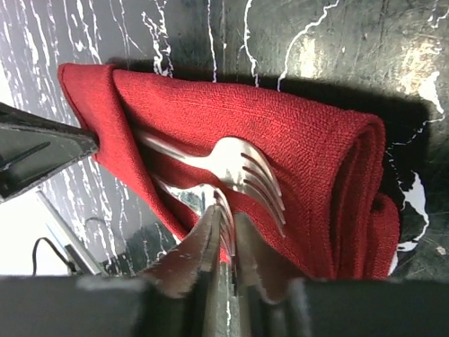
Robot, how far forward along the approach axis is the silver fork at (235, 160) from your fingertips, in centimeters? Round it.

2 cm

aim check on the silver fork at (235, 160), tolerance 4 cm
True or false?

true

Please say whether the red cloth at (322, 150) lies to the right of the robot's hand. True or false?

true

